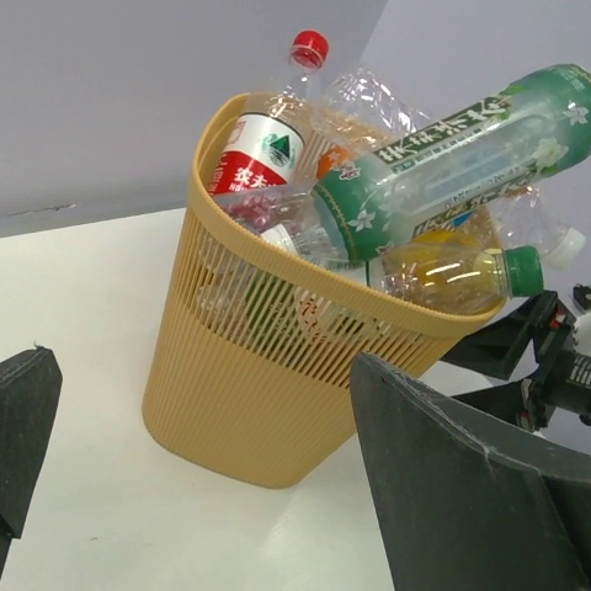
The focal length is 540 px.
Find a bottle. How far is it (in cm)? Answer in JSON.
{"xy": [394, 196], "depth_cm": 31.9}
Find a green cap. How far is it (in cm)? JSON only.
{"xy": [521, 257], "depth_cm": 33.2}
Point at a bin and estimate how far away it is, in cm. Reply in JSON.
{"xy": [245, 397], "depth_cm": 44.3}
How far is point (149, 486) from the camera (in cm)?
51.7
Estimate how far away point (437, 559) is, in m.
0.088
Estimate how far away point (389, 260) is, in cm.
35.2
